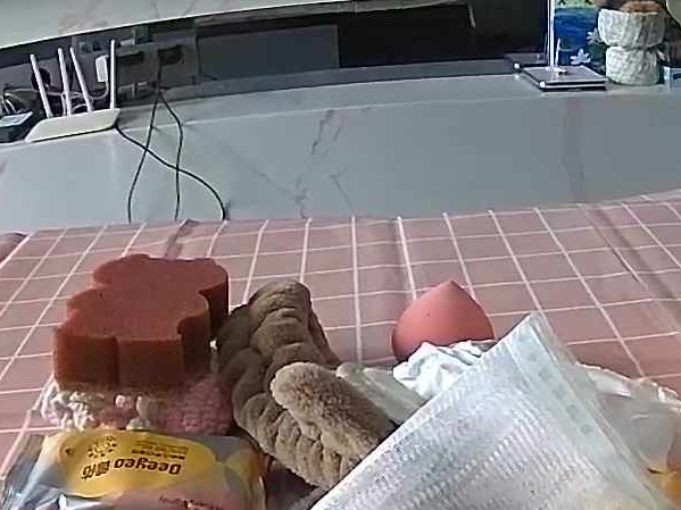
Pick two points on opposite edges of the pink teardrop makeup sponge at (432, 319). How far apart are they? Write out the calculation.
True size ≈ 4.6 cm
Edge pixels: (395, 327), (481, 309)
Size in the image = √((481 - 395)² + (327 - 309)²) = 88 px
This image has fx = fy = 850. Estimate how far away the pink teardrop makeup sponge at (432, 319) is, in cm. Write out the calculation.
Depth = focal length · true size / size in the image = 850 · 4.6 / 88 = 44.4 cm
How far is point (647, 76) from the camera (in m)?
1.684
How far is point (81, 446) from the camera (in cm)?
35.3
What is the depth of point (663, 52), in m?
1.687
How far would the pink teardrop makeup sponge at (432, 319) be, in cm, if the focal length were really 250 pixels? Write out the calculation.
Depth = focal length · true size / size in the image = 250 · 4.6 / 88 = 13.1 cm
